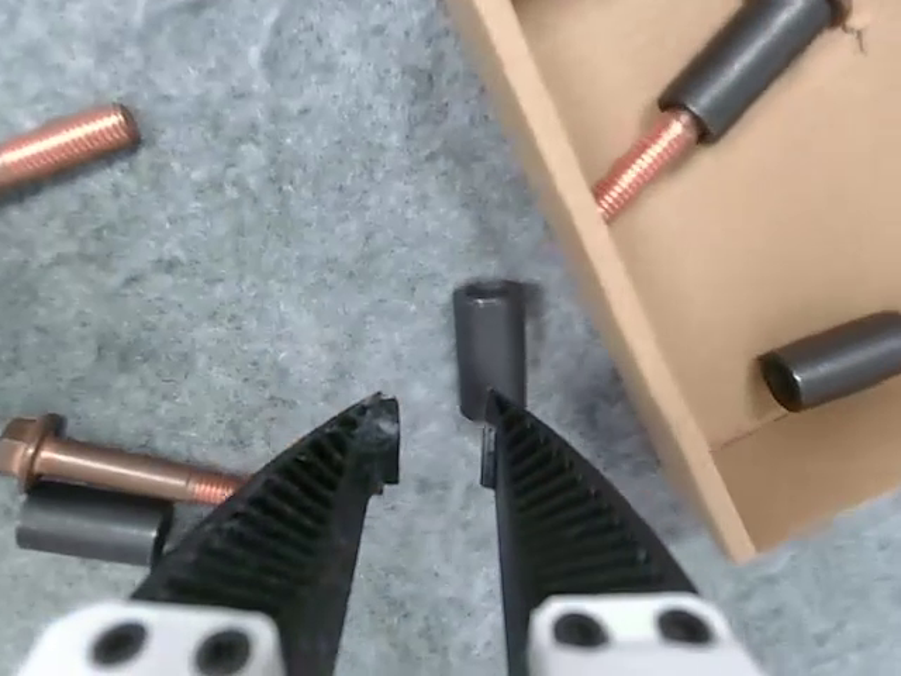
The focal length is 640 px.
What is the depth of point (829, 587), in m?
0.221
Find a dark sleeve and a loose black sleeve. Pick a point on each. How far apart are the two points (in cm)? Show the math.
Dark sleeve: at (721, 96), depth ≈ 14.9 cm
Loose black sleeve: at (489, 345), depth ≈ 16.5 cm
Offset in the image plane ≈ 7.8 cm
Depth offset = 16.5 - 14.9 = 1.6 cm
Total distance = √(offset in the image plane² + depth offset²) = √(7.8² + 1.6²) = 8.0 cm
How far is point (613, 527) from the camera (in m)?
0.094
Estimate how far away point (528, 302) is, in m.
0.175
